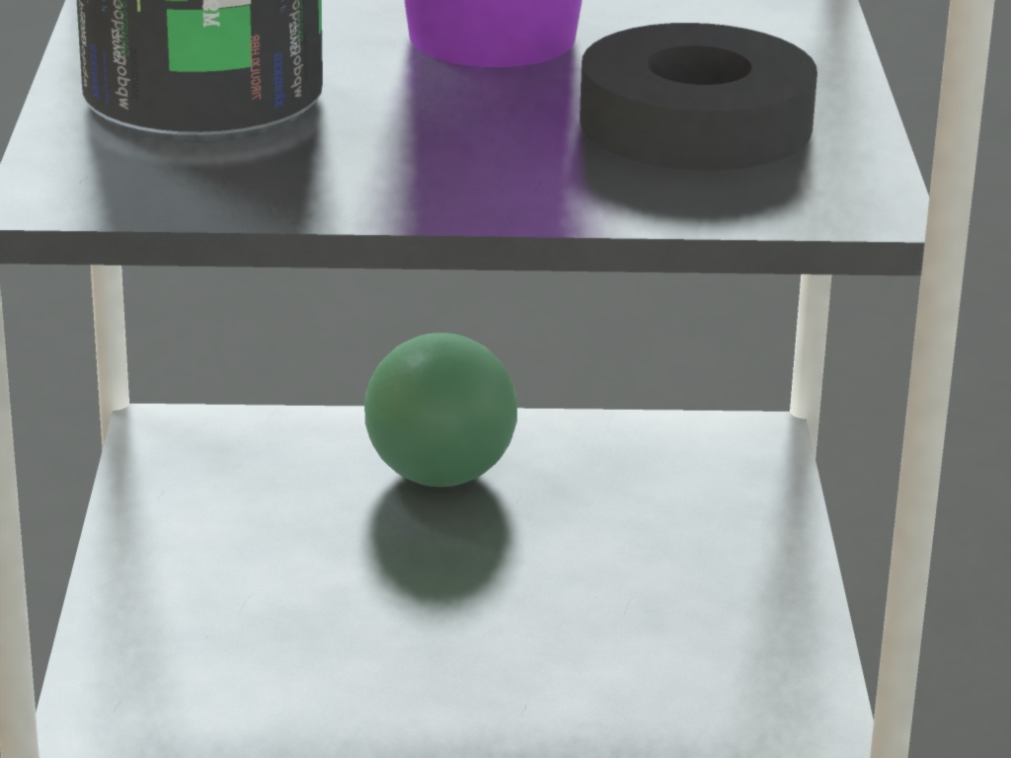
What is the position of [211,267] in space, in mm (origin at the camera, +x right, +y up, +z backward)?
(-177, 67, -1572)

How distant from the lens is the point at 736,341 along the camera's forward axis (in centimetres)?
150.0

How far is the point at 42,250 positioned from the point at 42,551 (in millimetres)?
584

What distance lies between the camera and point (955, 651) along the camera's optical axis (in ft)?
4.032

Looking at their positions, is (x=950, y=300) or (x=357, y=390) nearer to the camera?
(x=950, y=300)

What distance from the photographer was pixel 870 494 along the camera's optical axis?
1.353 m

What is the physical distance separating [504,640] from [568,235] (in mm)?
201

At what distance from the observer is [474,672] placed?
0.866 m

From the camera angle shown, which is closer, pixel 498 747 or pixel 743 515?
pixel 498 747

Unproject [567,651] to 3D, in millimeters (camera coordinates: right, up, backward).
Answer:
(21, -92, -877)

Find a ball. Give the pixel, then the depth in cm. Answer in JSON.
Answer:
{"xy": [440, 410], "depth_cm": 93.5}

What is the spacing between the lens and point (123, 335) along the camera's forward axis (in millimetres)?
1005

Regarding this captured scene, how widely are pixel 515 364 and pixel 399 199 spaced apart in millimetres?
726

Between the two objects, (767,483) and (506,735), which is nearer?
(506,735)

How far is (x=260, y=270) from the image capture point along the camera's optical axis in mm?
1570

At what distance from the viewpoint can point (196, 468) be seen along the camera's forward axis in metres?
0.979

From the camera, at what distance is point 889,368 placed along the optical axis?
1475 mm

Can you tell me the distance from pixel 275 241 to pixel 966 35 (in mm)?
197
